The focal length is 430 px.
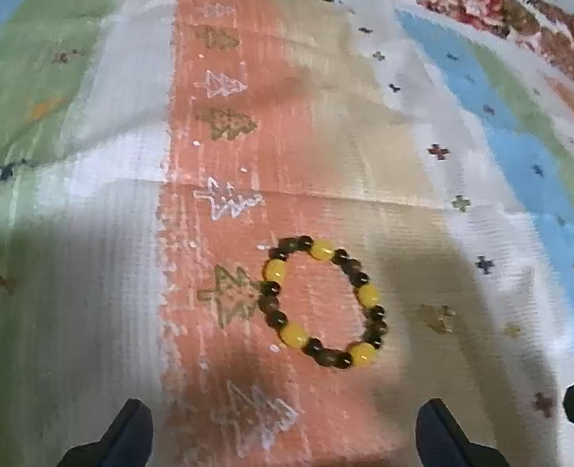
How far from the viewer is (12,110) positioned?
0.891 feet

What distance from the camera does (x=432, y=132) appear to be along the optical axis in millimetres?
386

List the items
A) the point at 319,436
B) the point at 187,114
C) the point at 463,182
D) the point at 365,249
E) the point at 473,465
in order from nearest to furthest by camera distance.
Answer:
the point at 473,465 → the point at 319,436 → the point at 365,249 → the point at 187,114 → the point at 463,182

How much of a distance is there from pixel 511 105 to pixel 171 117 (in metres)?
0.462

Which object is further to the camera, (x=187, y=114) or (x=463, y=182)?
(x=463, y=182)

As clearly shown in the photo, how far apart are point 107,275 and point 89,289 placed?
12mm

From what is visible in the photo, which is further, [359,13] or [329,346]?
[359,13]

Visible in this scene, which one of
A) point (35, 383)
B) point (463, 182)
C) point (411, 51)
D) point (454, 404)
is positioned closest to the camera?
point (35, 383)

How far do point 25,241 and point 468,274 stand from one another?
0.967 ft

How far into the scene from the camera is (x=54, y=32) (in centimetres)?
34.5

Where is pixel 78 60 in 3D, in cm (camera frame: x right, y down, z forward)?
(-18.0, -15.9, 32.4)

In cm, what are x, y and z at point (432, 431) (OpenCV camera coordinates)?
(3.8, 4.9, 9.6)

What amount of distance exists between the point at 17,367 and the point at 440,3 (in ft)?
2.710

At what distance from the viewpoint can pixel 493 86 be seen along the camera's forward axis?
53.7cm

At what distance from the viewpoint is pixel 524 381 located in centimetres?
24.4

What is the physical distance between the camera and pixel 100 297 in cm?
20.7

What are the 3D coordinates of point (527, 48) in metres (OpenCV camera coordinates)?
(0.504, -0.415, 0.750)

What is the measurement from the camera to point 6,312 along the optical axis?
185 mm

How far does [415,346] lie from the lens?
24.4 centimetres

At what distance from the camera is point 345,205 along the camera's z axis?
298 mm

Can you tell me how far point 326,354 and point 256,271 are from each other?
62 mm

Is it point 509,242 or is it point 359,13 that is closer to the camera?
point 509,242

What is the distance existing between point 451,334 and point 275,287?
0.120m
